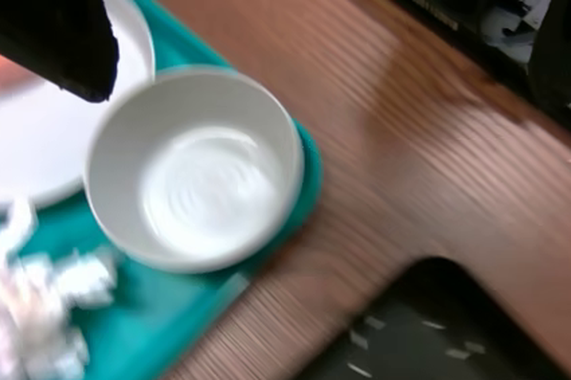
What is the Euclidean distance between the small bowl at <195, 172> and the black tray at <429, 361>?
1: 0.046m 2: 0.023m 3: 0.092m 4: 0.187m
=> 4: 0.187m
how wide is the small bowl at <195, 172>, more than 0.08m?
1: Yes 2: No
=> 1: Yes
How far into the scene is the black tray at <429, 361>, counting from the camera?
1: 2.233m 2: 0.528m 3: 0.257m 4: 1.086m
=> 3: 0.257m
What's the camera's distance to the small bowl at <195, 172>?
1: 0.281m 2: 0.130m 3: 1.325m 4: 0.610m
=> 1: 0.281m
